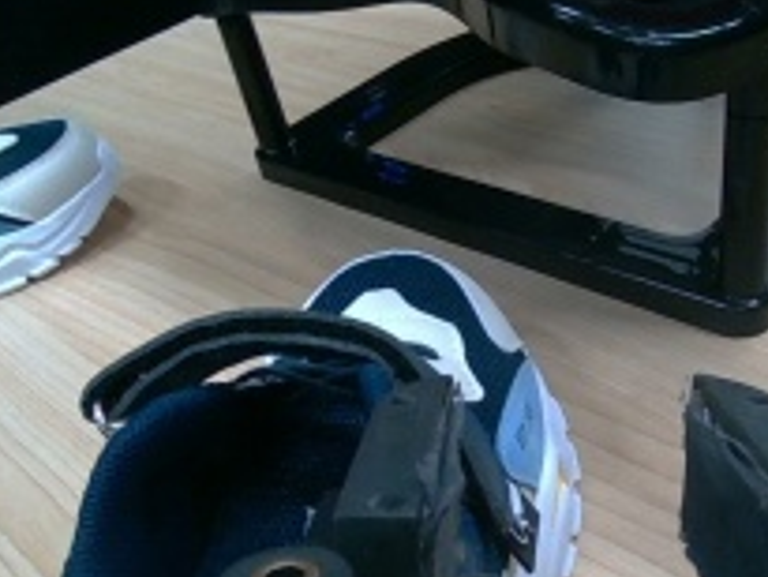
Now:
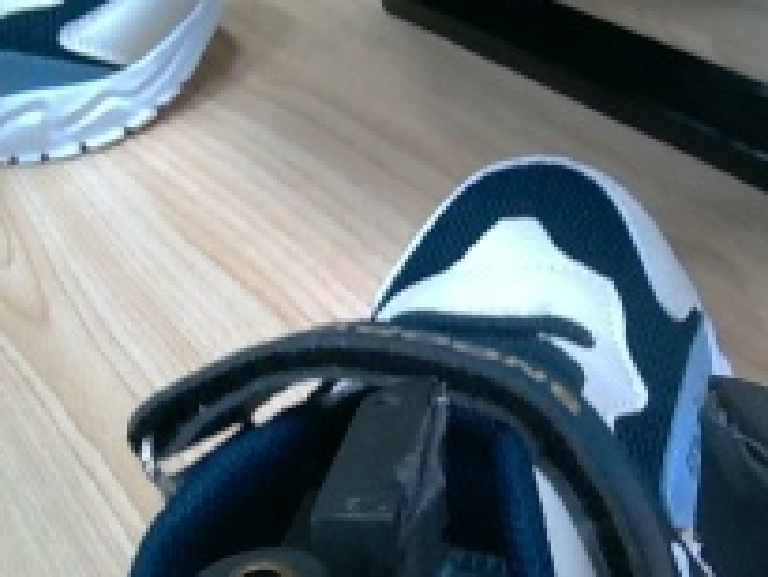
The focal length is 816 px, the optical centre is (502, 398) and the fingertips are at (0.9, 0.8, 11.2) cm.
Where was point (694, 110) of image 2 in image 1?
[519, 229]
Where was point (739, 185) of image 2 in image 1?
[557, 282]
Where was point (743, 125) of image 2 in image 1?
[556, 237]
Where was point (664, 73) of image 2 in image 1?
[494, 206]
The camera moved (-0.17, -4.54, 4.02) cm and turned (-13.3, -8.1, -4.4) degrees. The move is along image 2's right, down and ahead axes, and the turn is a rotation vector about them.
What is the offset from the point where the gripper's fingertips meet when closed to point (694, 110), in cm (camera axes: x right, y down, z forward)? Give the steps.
In image 1: (519, 229)
Lens distortion: small
Corrected for the turn = (519, 229) rotated by (13.3, 8.1, 4.4) degrees = (664, 20)
Parallax in y = 20 - 110 = -90 px
Pixels from centre = 20 - 398 = -378 px
Depth = (focal length * move down - pixels from centre * move ahead) / parallax = (816 * (-4.54) - (-378) * 4.02) / (-90) = (-3704.64 - (-1519.56)) / (-90) = -2185.08 / (-90) = 24.3 cm
Right of the camera = (x - centre x) * depth / focal length = (694 - 502) * 24.3 / 816 = 5.7 cm
Down from the camera = (y - centre y) * depth / focal length = (110 - 398) * 24.3 / 816 = -8.6 cm
Offset = (right, down, depth) - fingertips = (5.7, -8.6, 24.3) - (0.9, 0.8, 11.2) = (4.8, -9.4, 13.1) cm
Between the fingers? no
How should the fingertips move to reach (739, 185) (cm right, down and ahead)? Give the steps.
In image 1: (557, 282)
Lens distortion: small
Corrected for the turn = (557, 282) rotated by (13.3, 8.1, 4.4) degrees = (700, 83)
Parallax in y = 83 - 185 = -102 px
Pixels from centre = 83 - 398 = -315 px
Depth = (focal length * move down - pixels from centre * move ahead) / parallax = (816 * (-4.54) - (-315) * 4.02) / (-102) = (-3704.64 - (-1266.3)) / (-102) = -2438.34 / (-102) = 23.9 cm
Right of the camera = (x - centre x) * depth / focal length = (739 - 502) * 23.9 / 816 = 6.9 cm
Down from the camera = (y - centre y) * depth / focal length = (185 - 398) * 23.9 / 816 = -6.2 cm
Offset = (right, down, depth) - fingertips = (6.9, -6.2, 23.9) - (0.9, 0.8, 11.2) = (6.0, -7.0, 12.7) cm
Between the fingers? no
